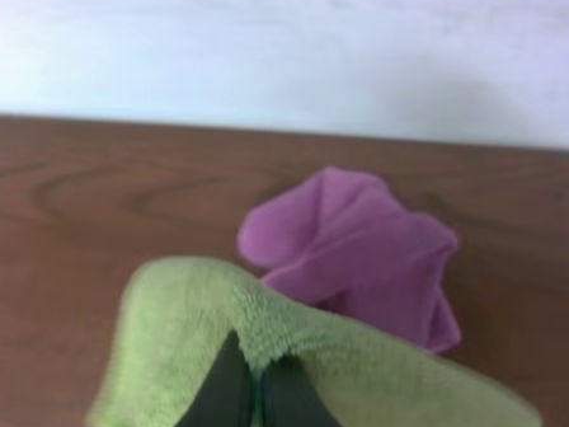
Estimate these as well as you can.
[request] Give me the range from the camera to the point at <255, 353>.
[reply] 7.9 cm
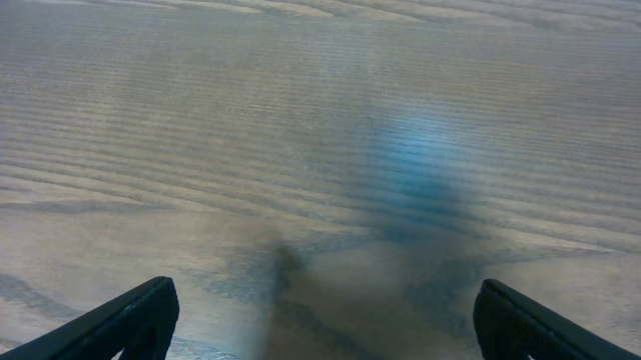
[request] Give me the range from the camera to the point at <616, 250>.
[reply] 17.5 cm
